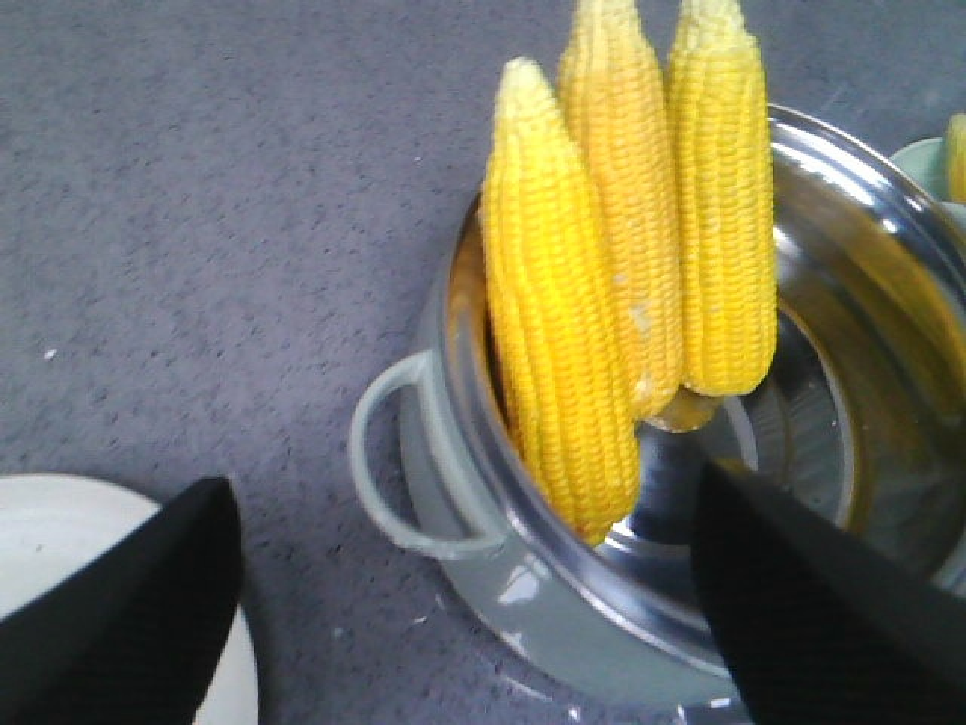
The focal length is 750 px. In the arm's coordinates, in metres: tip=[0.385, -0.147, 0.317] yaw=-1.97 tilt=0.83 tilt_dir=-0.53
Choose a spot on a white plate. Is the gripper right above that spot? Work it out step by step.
White plate: at (62, 520)
Going straight down, the gripper lands at: (373, 630)
Offset right in the image: about -0.136 m
Offset up in the image: about 0.042 m
Image right, in the arm's axes = (cos(yaw), sin(yaw)) = (cos(-1.97), sin(-1.97)) = (-0.389, -0.921)
Image up, in the arm's axes = (-sin(yaw), cos(yaw)) = (0.921, -0.389)
Move = offset right * image right + offset up * image up = -0.136 * (-0.389, -0.921) + 0.042 * (0.921, -0.389) = (0.092, 0.109) m
Goal = tip + move = (0.385, -0.147) + (0.092, 0.109) = (0.477, -0.038) m
Length of the move = sqrt(0.092^2 + 0.109^2) = 0.143 m
Lined up (within 0.02 m)? 0.143 >= 0.02, so no
